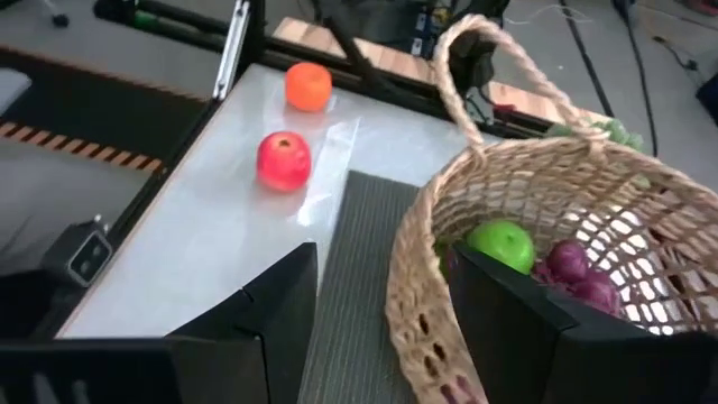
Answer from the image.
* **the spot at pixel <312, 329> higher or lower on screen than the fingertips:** lower
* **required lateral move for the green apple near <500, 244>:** right
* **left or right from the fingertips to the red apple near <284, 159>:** left
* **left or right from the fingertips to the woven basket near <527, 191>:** right
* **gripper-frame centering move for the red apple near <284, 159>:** 9.8 cm to the left and 5.3 cm down
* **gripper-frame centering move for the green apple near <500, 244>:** 15.2 cm to the right and 13.1 cm down
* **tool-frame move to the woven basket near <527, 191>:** 20.0 cm to the right, 8.8 cm down and 32.4 cm forward
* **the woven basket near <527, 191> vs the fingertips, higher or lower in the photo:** higher
